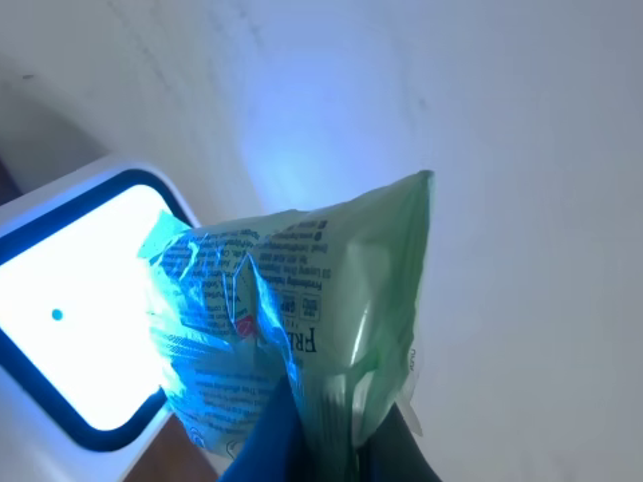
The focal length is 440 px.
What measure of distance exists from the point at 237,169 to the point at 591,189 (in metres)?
0.179

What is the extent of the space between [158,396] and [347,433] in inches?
4.20

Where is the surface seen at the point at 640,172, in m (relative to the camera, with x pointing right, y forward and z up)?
(0.156, 0.208, 0.034)

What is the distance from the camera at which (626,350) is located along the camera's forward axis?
23.7 cm

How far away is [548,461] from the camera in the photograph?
26.7 centimetres

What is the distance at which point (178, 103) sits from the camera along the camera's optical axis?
219mm

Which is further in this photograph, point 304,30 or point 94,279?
point 304,30

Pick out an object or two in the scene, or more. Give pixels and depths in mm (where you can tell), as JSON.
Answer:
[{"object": "glowing scanner", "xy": [54, 315], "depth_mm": 135}, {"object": "green packet", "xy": [308, 308]}]

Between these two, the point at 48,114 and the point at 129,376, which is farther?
the point at 48,114

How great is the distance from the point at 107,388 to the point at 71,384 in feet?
0.042

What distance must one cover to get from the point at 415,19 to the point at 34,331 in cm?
19.3

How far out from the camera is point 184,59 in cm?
21.2

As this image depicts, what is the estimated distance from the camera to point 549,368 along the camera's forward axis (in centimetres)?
24.6

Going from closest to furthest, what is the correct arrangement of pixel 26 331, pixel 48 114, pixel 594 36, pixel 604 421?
pixel 26 331 → pixel 594 36 → pixel 48 114 → pixel 604 421

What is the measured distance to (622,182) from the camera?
21.0cm

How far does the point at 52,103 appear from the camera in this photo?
22.3 cm

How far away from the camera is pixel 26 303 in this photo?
128 mm

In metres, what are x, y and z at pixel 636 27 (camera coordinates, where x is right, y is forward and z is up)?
(0.141, 0.189, 0.095)
